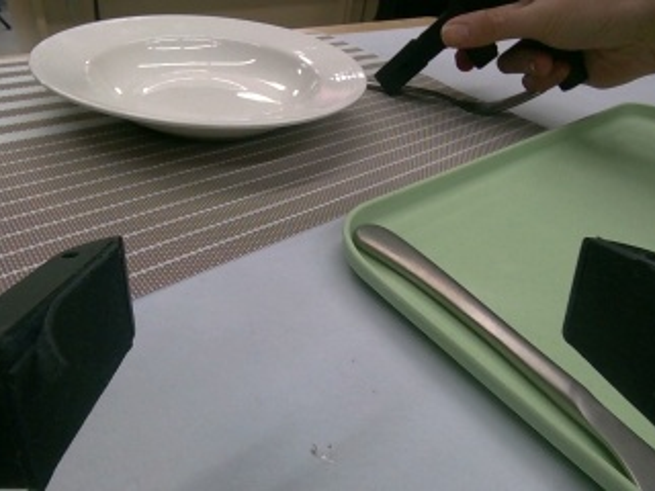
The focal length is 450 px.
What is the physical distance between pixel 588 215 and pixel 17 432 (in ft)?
0.93

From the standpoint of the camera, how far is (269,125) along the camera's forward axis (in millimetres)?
225

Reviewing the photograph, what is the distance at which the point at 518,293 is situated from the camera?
0.20 metres

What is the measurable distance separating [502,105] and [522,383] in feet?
0.96

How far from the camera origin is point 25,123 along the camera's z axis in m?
0.26

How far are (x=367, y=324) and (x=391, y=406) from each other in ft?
0.12

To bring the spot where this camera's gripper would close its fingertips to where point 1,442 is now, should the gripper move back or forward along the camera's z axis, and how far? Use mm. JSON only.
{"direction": "back", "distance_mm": 59}

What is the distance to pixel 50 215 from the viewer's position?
0.652 feet

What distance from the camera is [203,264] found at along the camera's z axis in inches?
7.46

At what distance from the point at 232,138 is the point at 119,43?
0.425 feet

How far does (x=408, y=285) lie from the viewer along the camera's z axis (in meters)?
0.19

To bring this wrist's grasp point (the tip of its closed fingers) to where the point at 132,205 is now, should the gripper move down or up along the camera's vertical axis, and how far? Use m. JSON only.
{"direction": "up", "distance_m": 0.027}

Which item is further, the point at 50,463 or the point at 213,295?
the point at 213,295

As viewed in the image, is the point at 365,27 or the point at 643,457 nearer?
the point at 643,457

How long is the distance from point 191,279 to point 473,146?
23.1 centimetres

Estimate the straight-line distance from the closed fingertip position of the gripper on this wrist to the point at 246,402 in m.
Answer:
0.06

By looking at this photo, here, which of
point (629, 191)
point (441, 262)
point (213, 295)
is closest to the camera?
point (213, 295)

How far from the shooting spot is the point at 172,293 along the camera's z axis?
0.17 meters

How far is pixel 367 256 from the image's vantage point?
20.2 cm

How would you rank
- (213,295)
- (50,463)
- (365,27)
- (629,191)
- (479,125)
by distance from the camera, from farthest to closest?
(365,27) > (479,125) > (629,191) > (213,295) > (50,463)

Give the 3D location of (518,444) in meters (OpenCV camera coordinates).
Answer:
(0.062, 0.065, 0.149)

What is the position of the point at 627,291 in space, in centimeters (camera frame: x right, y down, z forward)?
(5.8, 0.9, 8.9)

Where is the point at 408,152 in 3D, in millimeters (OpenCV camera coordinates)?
(54, -62, 301)

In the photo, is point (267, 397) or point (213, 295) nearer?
point (267, 397)

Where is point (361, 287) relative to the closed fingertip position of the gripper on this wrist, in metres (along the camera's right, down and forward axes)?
(0.012, 0.011, 0.081)

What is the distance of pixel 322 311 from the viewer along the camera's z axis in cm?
18.0

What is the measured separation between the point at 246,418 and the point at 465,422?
7.3cm
